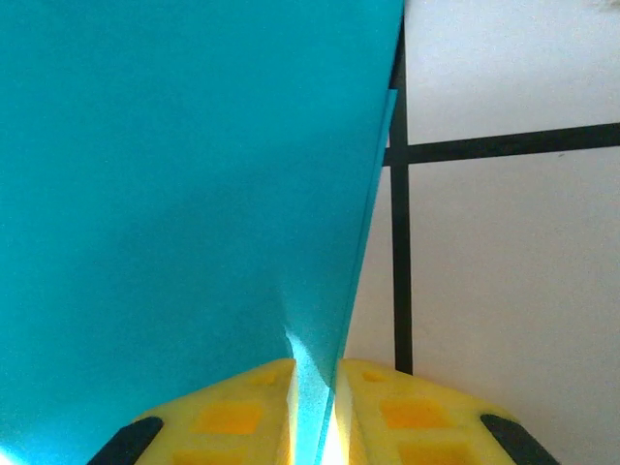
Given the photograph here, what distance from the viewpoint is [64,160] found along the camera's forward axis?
0.348ft

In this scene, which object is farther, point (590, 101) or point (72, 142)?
point (72, 142)

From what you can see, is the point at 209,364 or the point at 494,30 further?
the point at 209,364

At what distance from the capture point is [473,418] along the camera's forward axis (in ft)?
0.203

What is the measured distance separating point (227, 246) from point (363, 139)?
0.042 metres

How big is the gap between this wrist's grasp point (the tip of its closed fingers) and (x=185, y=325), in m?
0.038

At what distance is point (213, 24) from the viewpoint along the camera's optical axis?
0.087 metres

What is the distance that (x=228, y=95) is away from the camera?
8.8cm

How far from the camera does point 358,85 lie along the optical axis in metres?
0.081

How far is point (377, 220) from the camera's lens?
3.36 inches

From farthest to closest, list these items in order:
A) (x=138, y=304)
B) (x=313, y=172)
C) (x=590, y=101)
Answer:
(x=138, y=304)
(x=313, y=172)
(x=590, y=101)

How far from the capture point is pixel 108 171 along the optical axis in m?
0.104

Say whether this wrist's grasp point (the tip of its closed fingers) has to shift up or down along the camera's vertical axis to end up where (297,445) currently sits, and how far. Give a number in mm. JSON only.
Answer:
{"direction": "down", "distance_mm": 18}

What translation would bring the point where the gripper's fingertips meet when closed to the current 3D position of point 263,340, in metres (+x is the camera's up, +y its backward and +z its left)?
(0.008, -0.003, 0.014)

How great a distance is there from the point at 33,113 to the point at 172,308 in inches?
2.63

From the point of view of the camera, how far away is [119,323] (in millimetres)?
109

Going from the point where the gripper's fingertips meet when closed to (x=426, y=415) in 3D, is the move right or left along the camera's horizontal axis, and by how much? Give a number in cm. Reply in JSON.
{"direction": "right", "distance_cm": 2.0}

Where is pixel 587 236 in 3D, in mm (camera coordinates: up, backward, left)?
(0, -67, -49)

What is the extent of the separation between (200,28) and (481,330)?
9.1 cm

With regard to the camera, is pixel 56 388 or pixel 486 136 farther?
pixel 56 388

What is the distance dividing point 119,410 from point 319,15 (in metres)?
0.119

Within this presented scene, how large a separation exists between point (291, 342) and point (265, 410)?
0.089 feet

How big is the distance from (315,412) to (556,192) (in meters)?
0.072

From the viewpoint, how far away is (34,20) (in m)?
0.102

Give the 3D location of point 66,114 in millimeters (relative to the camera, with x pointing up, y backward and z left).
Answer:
(33, -104, 67)

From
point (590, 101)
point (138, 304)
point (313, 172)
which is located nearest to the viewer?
point (590, 101)

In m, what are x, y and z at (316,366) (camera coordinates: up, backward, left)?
(-0.032, -0.093, -0.002)
